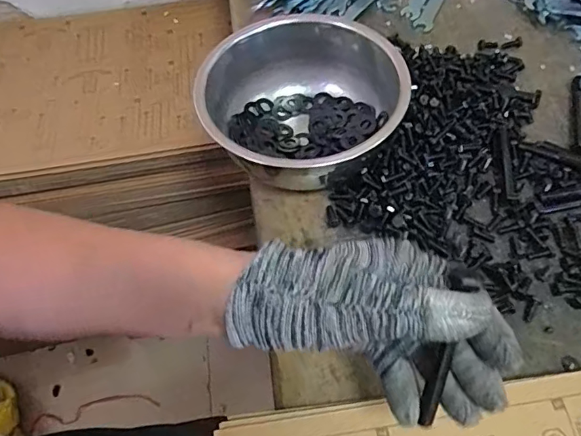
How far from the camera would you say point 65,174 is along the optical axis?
2.082 feet

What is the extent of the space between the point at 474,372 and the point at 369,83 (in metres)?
0.29

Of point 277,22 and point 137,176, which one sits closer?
point 277,22

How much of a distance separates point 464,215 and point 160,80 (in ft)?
1.62

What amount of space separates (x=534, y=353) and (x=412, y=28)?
366 mm

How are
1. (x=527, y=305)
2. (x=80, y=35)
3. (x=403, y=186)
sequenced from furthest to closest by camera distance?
(x=80, y=35)
(x=403, y=186)
(x=527, y=305)

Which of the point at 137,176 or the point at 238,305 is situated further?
the point at 137,176

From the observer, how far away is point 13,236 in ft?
0.92

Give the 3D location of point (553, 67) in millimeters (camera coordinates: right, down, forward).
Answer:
(273, -156, 488)

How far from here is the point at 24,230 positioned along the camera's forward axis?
28.4cm

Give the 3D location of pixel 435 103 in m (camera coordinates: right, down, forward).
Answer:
(0.136, -0.107, 0.446)

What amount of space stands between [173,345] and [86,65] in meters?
0.65

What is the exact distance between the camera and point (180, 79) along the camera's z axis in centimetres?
70.4

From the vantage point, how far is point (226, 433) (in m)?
0.31

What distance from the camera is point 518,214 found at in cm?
38.9

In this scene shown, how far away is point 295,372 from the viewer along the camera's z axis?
1.130 feet

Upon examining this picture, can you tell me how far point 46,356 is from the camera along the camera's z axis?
3.668 ft

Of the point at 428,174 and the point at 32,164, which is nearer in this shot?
the point at 428,174

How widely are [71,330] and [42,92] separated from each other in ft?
1.76

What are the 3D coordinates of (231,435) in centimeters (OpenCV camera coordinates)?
(-3.6, 13.5, 30.7)

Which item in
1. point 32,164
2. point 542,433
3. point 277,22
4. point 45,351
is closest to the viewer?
point 542,433

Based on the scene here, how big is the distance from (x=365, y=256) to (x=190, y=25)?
640 millimetres

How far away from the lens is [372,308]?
0.21m
